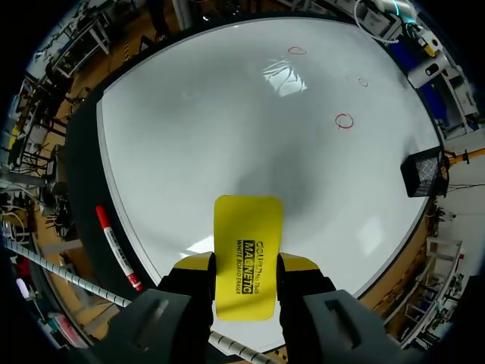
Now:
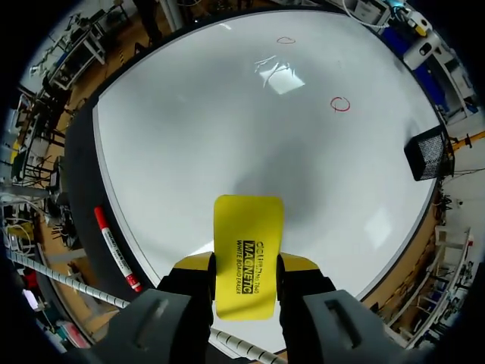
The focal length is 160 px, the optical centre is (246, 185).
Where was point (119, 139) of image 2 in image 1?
[123, 133]
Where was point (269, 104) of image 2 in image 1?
[273, 109]
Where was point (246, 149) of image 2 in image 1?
[249, 153]
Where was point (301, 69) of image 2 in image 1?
[307, 76]
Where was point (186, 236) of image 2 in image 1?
[187, 233]
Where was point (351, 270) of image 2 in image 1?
[342, 273]
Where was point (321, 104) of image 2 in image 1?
[324, 112]
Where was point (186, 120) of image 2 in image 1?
[192, 120]
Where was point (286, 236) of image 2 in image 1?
[286, 237]
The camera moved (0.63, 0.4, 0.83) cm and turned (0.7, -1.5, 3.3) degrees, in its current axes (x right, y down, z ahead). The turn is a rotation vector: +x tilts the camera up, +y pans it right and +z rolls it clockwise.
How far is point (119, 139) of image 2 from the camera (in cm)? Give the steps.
Same point in image 1: (123, 133)
Lens distortion: too large to triangulate
Depth by eye ≈ 18.1 cm
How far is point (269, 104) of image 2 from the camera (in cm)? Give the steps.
Same point in image 1: (273, 109)
Lens distortion: too large to triangulate
Depth by eye ≈ 18.2 cm
